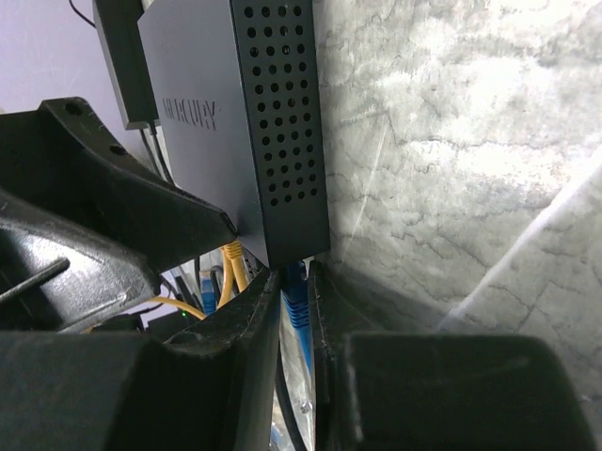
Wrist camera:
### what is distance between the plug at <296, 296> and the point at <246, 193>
4.5 centimeters

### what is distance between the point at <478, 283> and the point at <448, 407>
5.9 centimeters

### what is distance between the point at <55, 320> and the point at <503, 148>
16.2 centimeters

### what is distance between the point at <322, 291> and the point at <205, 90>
8.5 centimeters

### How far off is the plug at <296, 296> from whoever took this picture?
14.3 centimeters

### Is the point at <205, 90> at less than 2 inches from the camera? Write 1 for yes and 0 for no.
0

